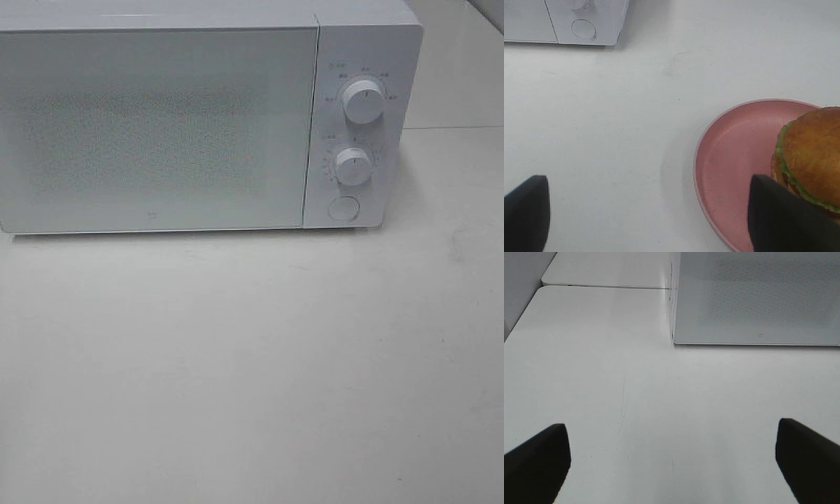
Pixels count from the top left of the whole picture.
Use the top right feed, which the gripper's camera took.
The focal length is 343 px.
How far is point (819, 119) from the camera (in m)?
0.32
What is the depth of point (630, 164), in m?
0.41
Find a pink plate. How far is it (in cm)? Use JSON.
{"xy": [737, 163], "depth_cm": 40.1}
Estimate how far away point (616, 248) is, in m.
0.35
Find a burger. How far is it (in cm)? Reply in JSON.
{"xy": [827, 159], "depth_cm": 29.6}
